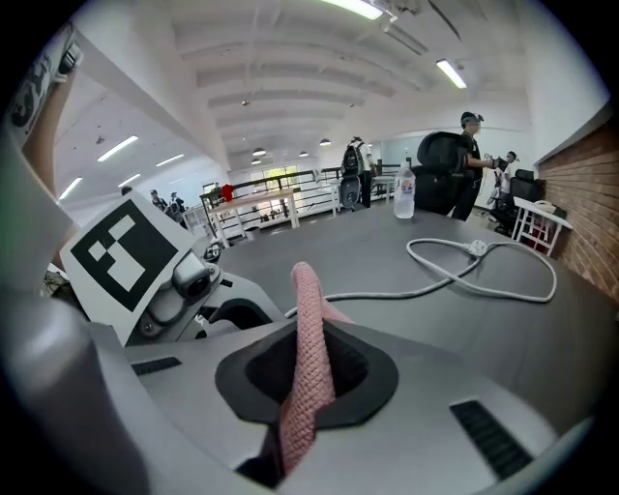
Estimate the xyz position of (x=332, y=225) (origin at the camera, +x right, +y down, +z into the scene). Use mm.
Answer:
(73, -70, 500)

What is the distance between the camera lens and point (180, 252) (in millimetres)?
85

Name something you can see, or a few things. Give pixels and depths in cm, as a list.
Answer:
- pink cloth [308,329]: 8.0 cm
- bottle [404,198]: 44.5 cm

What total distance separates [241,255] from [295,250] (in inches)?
6.35

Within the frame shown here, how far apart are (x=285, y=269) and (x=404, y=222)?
0.416 metres

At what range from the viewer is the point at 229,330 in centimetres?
17.9

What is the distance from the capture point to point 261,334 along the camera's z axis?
7.2 cm

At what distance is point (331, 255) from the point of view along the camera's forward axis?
0.328 m

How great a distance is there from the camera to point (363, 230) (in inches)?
16.90

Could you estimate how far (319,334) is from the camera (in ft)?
0.263

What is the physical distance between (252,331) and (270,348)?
20mm

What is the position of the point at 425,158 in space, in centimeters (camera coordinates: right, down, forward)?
(49.9, -38.5, 48.4)

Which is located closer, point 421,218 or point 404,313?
point 404,313

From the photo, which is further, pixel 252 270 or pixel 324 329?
pixel 252 270

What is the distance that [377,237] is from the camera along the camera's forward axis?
377mm

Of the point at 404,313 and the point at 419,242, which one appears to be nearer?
the point at 404,313

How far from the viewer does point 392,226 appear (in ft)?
1.401
